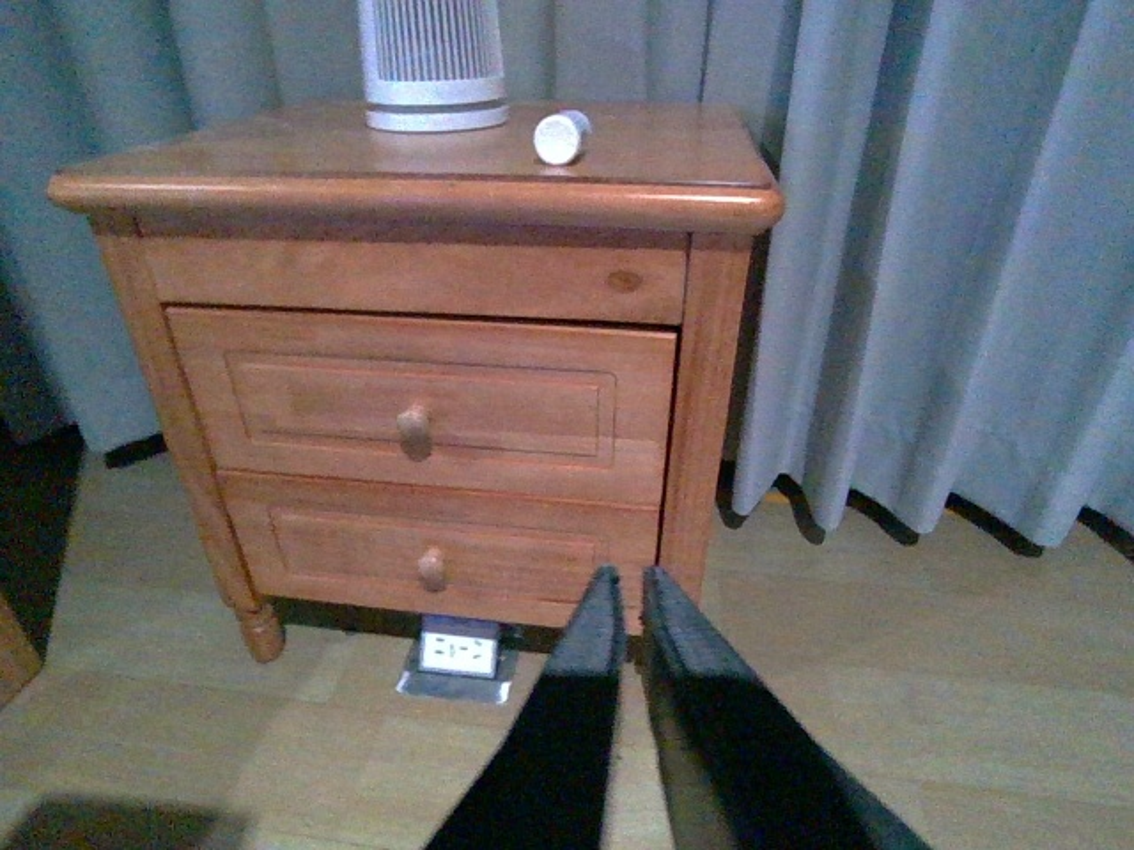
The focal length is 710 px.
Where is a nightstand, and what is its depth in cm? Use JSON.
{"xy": [434, 355], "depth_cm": 51.5}
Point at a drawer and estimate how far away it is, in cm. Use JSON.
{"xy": [550, 411], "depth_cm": 52.7}
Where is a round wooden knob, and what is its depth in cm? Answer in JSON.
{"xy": [415, 434], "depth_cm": 54.5}
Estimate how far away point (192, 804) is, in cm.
62.3
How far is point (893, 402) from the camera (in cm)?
86.7
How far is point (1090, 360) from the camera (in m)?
0.778
